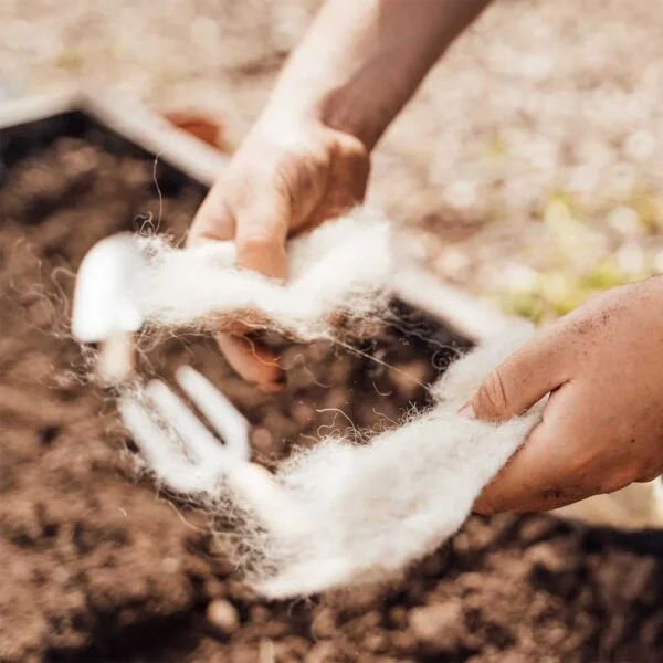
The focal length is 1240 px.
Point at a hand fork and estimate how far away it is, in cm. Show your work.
Location: (204, 450)
Edge pixels: (136, 392), (297, 527)
Span in pixels = √((297 - 136)² + (527 - 392)²) = 210 px
Actual span ≈ 14.5 cm
Distance = focal length · actual span / span in pixels = 1240 · 14.5 / 210 = 85.6 cm
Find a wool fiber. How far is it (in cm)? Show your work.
Location: (282, 307)
Edge pixels: (134, 294), (390, 270)
Span in pixels = √((390 - 134)² + (294 - 270)²) = 257 px
Actual span ≈ 16.0 cm
Distance = focal length · actual span / span in pixels = 1240 · 16.0 / 257 = 77.2 cm
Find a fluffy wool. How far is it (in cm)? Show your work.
Location: (346, 485)
Edge pixels: (164, 482), (538, 419)
Span in pixels = √((538 - 164)² + (482 - 419)²) = 379 px
Actual span ≈ 21.0 cm
Distance = focal length · actual span / span in pixels = 1240 · 21.0 / 379 = 68.7 cm
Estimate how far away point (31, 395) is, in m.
0.93
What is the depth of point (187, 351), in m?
0.97
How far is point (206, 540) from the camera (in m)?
0.85
